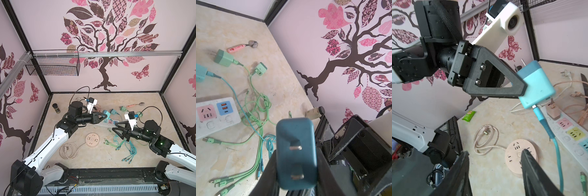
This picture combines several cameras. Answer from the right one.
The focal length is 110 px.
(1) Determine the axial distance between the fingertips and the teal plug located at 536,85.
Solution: 2.2 inches
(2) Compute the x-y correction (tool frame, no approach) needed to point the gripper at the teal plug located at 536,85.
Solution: 1.8 inches right, then 1.6 inches up
